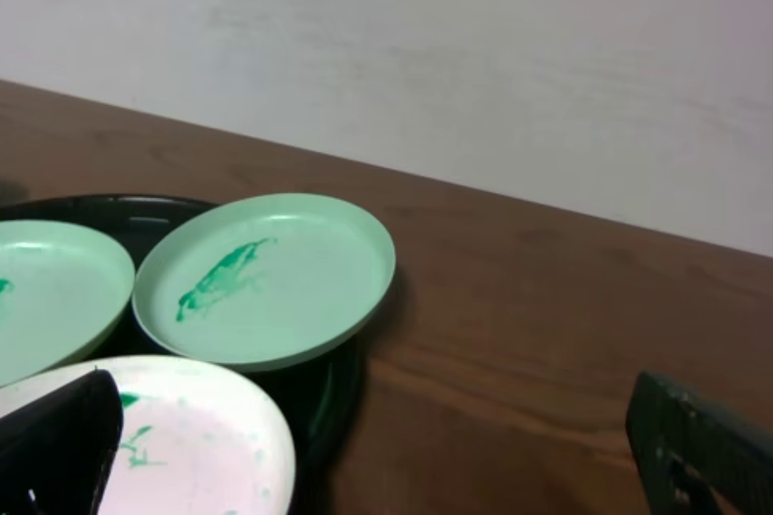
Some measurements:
What is the lateral distance, with direction, from the gripper tips to the top plate seen at <263, 282>? 7.6 cm to the left.
Ignoring left-right and up-down, how far ahead of the fingers along the tool axis is the top plate seen at <263, 282>? About 25.2 cm.
